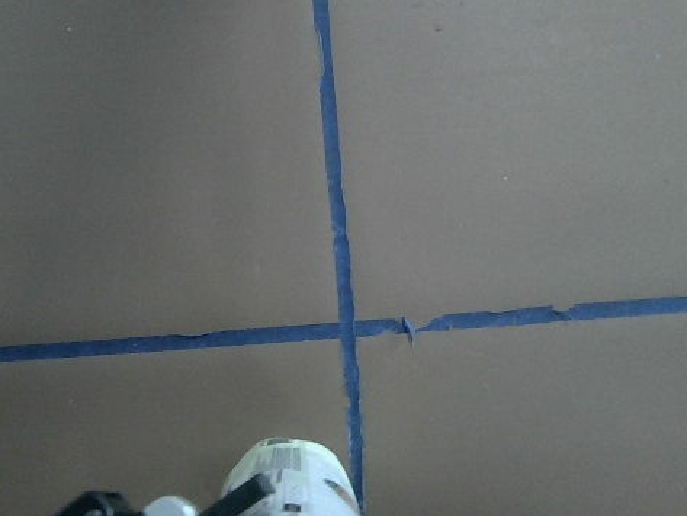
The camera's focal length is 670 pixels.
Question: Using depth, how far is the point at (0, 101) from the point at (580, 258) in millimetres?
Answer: 386 millimeters

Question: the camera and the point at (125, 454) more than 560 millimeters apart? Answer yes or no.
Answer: no

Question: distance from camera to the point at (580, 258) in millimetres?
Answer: 415 millimeters

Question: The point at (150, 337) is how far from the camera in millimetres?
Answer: 418 millimeters

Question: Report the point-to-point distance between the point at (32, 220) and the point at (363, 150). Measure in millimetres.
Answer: 219 millimeters

